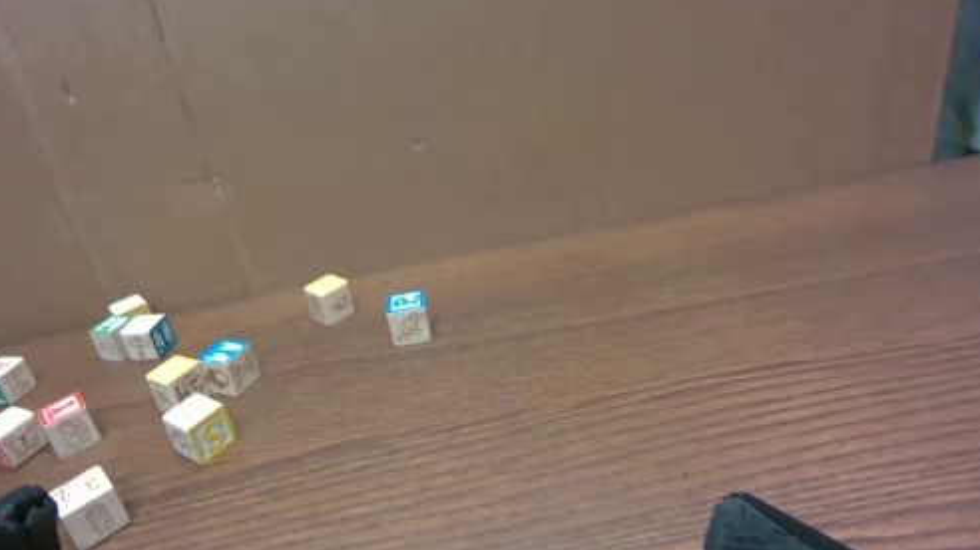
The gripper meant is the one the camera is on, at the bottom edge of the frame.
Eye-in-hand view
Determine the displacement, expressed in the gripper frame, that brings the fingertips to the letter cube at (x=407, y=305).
right by 4 mm, down by 143 mm, forward by 364 mm
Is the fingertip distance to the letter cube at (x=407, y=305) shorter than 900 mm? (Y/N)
Y
